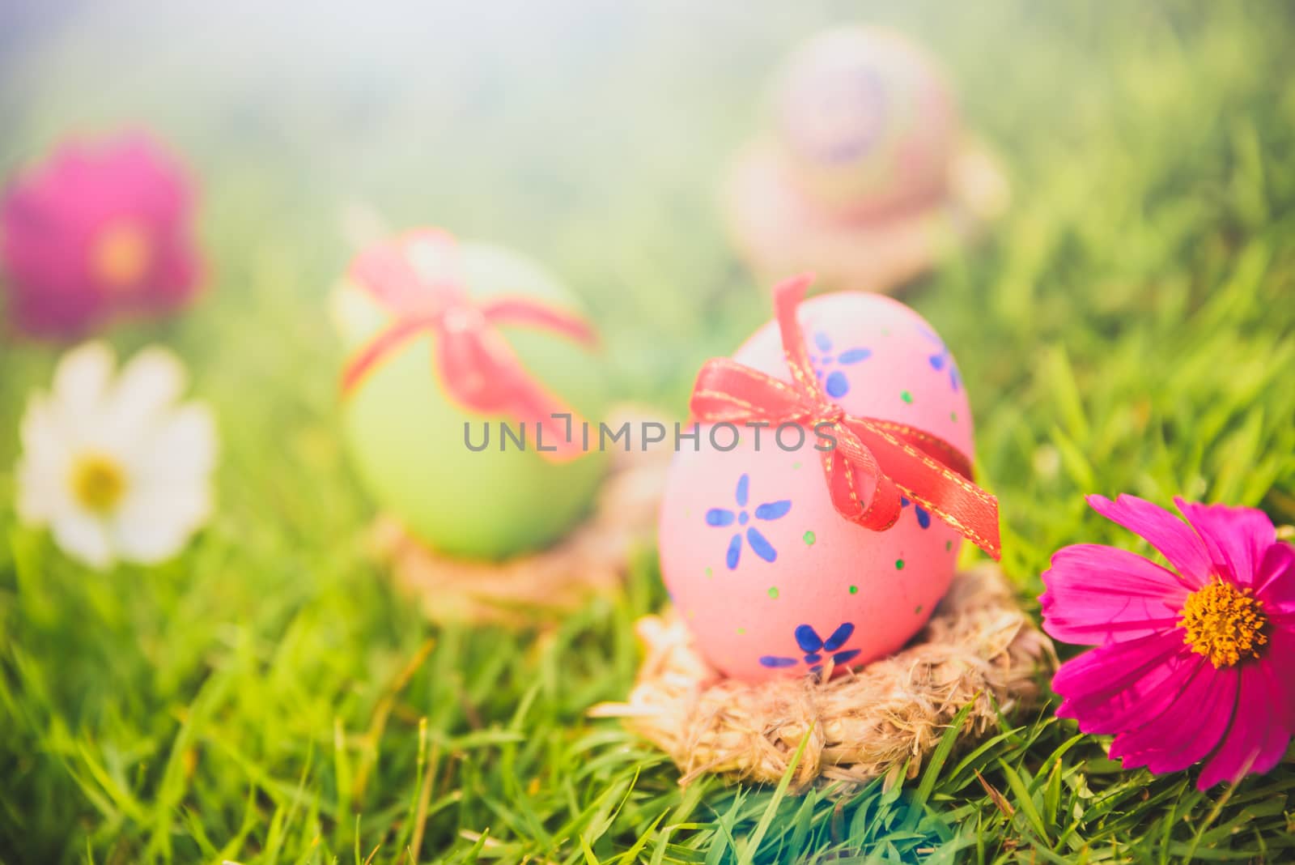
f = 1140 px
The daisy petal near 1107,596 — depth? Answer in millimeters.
153

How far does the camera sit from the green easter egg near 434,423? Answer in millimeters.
212

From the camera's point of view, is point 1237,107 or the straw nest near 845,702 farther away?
point 1237,107

